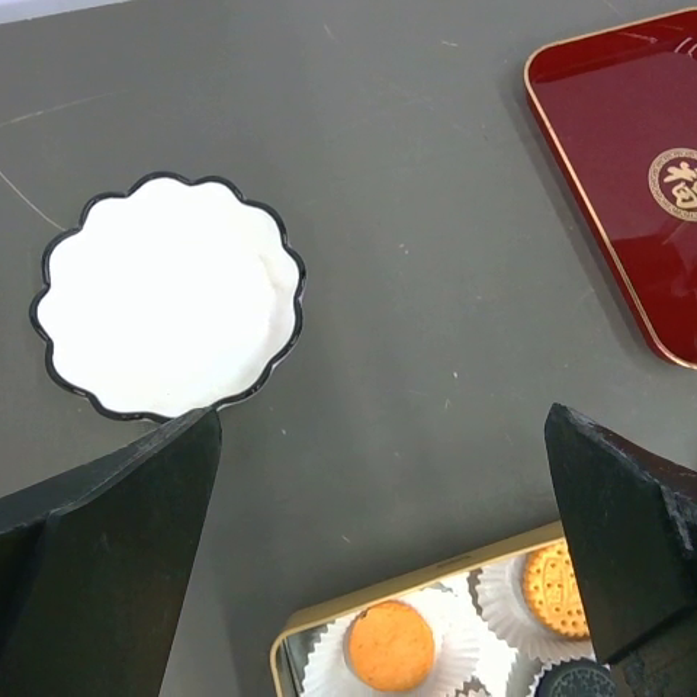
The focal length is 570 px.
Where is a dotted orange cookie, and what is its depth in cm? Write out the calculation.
Location: (551, 588)
Endpoints: (540, 549), (562, 634)
Apparent size = √((562 − 540)² + (634 − 549)²) = 88 px
Actual size ≈ 4.2 cm
Distance from the camera = focal length × actual size ÷ apparent size = 570 × 4.2 ÷ 88 = 27.2 cm
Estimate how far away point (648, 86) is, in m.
0.399
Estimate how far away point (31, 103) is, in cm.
37.8
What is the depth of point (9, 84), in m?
0.382
